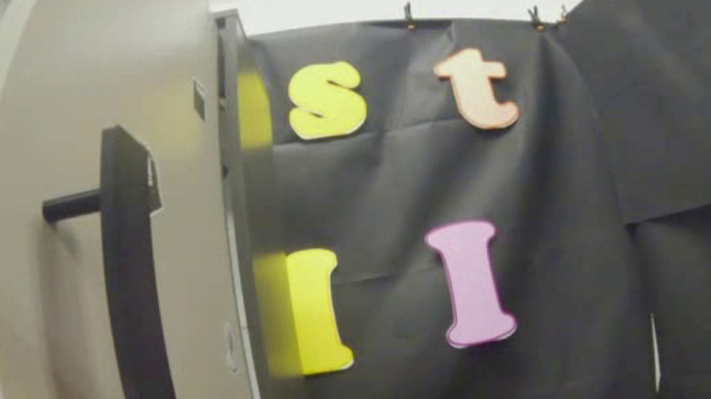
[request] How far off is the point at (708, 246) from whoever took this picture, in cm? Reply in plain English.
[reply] The point at (708, 246) has a depth from the camera of 56.5 centimetres.
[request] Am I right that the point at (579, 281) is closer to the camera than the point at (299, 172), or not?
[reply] Yes.
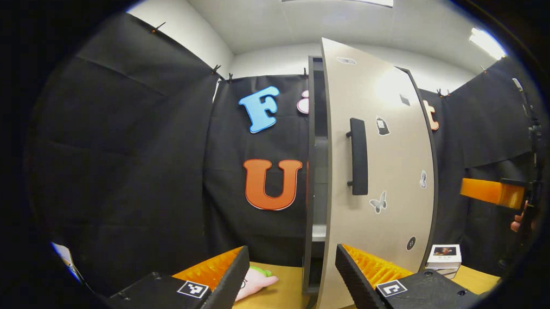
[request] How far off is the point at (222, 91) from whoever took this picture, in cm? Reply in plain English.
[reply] The point at (222, 91) has a depth from the camera of 112.2 centimetres.
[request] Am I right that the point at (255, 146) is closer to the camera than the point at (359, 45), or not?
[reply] Yes.
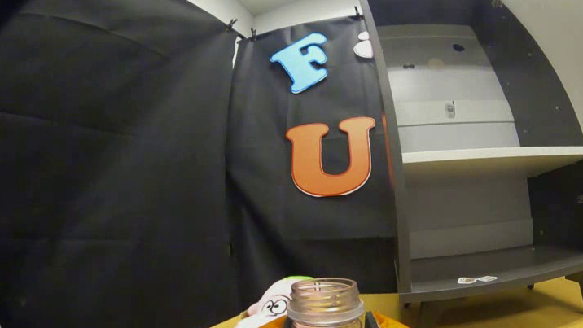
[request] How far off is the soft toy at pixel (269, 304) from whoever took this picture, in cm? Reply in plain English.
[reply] The soft toy at pixel (269, 304) has a depth from the camera of 44.0 centimetres.
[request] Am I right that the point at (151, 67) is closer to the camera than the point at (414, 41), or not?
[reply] No.
